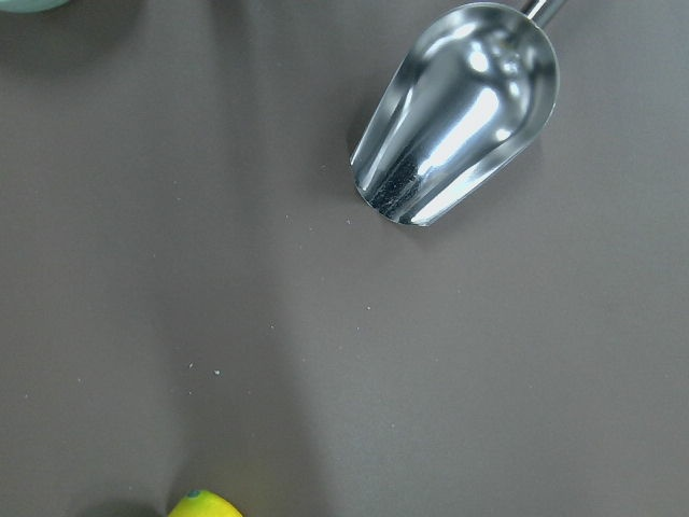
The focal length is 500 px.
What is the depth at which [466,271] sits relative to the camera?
1.177ft

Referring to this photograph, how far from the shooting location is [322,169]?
357 millimetres

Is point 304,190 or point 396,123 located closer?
point 396,123

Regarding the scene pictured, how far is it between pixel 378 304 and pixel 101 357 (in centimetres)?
20.5

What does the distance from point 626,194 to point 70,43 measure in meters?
0.412

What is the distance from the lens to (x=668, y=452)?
1.189 feet

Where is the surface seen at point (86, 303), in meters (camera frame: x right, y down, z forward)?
(-0.188, 0.034, 0.360)

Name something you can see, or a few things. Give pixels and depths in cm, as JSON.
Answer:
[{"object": "metal scoop", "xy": [458, 113], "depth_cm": 33.0}]

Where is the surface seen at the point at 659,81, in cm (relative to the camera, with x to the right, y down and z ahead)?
(22.3, -12.5, 35.3)

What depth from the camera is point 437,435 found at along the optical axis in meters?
0.363

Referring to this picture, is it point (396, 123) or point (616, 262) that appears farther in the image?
point (616, 262)

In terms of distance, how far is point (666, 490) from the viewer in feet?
1.192

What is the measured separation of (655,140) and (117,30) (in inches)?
15.40

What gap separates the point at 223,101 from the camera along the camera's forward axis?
0.355 m

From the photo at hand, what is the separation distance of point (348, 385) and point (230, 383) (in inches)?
3.36

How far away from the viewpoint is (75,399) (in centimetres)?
36.3

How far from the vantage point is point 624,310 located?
1.178 ft
